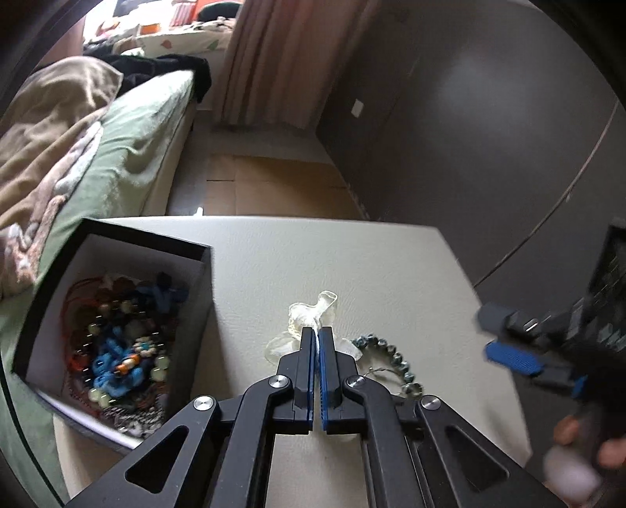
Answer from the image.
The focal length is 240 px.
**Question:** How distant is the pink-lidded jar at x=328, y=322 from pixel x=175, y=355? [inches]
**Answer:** I don't see the pink-lidded jar anywhere in the frame.

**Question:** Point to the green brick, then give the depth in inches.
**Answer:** I can't see the green brick here.

**Question:** Find the pale table and give the pixel.
**Answer:** x=313, y=254

**Question:** How far do you reckon pixel x=471, y=336 is from pixel x=337, y=224? [inches]
**Answer:** The real-world distance between pixel x=471, y=336 and pixel x=337, y=224 is approximately 7.6 inches.

**Question:** From the viewpoint of this shot, is pixel x=372, y=180 under 73 inches away?
**Answer:** Yes.

